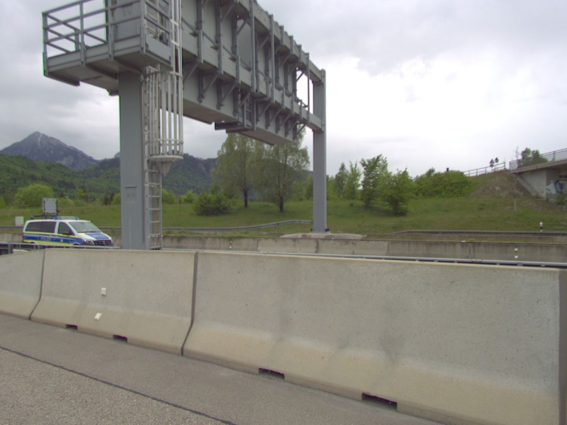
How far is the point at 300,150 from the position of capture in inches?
1990

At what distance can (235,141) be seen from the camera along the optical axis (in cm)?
5624

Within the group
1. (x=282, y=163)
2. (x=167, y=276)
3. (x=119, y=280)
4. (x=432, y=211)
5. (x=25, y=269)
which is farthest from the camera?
(x=432, y=211)

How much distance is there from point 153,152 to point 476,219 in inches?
1589

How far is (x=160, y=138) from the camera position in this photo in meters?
8.81

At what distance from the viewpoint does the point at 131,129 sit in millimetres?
9215

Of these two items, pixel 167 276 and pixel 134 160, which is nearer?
pixel 167 276

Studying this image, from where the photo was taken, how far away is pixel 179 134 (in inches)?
366

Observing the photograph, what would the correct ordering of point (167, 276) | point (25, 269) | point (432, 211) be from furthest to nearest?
point (432, 211) > point (25, 269) > point (167, 276)

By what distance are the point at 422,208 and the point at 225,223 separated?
79.5 ft

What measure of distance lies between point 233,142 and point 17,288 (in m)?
50.5

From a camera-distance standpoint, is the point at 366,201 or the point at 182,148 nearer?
the point at 182,148

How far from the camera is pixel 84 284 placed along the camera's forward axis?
19.7 ft

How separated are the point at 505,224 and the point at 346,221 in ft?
49.0

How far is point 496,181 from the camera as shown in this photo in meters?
60.2

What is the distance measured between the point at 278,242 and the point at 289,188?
26992 mm

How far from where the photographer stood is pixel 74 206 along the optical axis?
74066mm

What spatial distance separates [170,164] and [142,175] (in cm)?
69

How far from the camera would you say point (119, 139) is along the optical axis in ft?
30.5

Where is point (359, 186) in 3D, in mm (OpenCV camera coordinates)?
(10857, -3661, 63210)

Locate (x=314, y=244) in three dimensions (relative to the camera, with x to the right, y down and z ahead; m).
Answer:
(1.57, 1.62, 22.61)

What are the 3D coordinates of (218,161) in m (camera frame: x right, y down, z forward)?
(-9.24, -6.99, 59.47)

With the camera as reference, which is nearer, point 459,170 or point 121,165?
point 121,165
